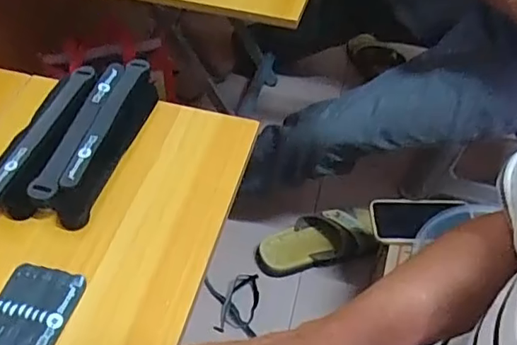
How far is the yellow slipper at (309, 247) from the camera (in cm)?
103.3
